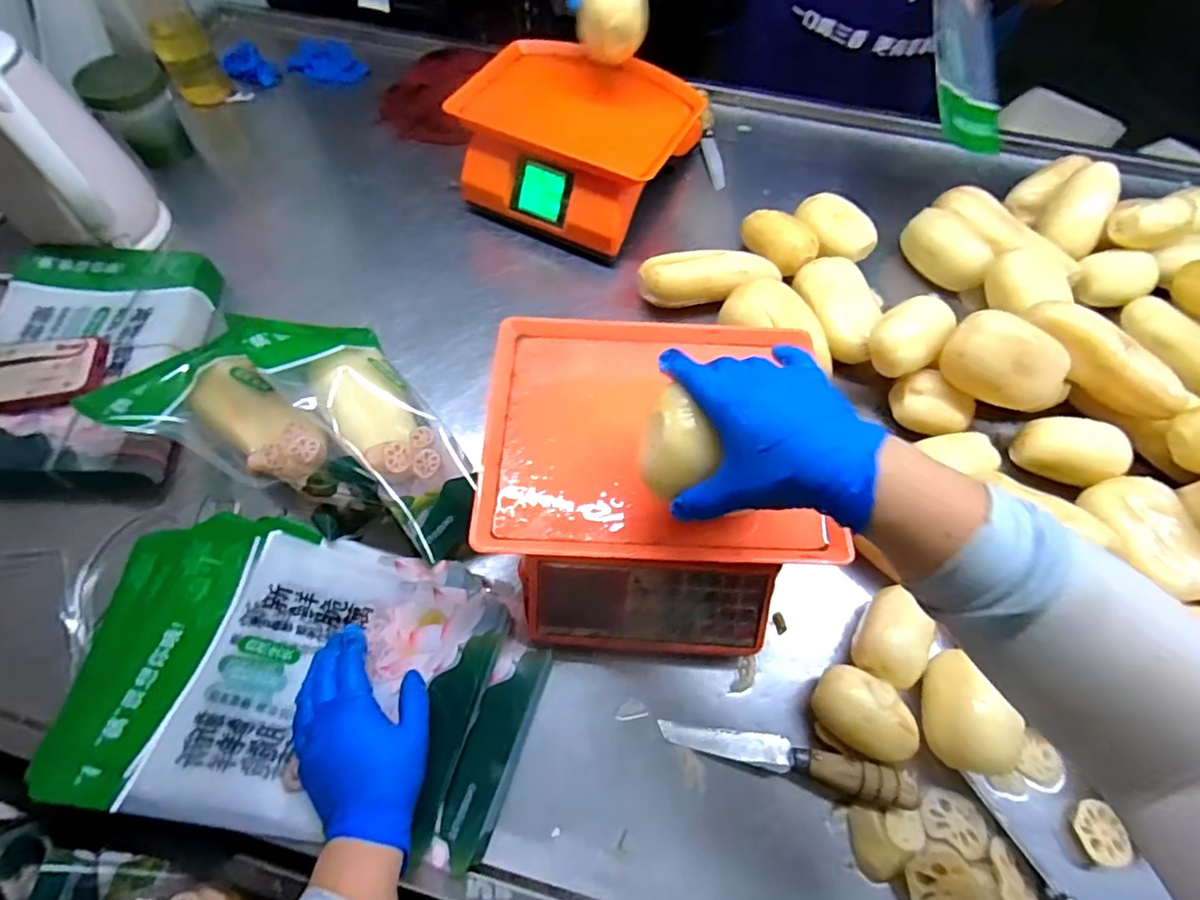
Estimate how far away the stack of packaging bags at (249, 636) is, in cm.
48.9
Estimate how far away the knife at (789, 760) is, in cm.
47.1
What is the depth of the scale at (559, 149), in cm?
76.6
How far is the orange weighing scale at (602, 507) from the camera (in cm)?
52.2
